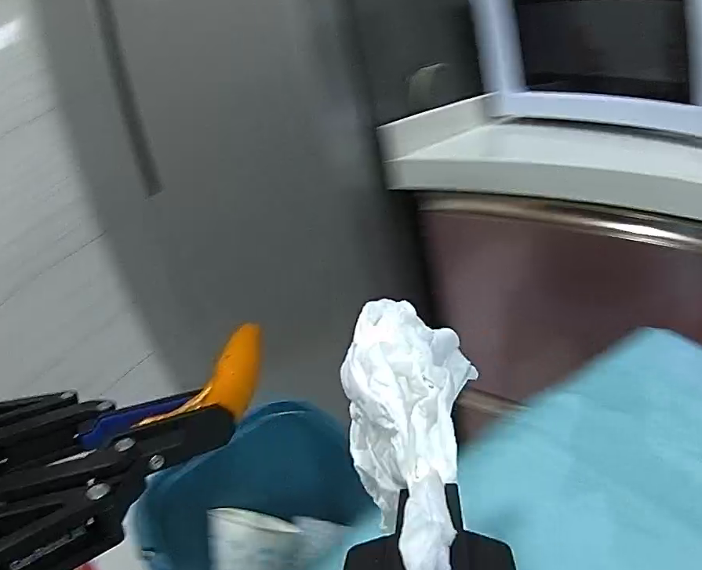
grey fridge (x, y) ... (x=200, y=79)
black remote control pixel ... No black remote control visible
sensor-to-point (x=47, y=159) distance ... 1100 mm
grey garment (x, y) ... Not visible
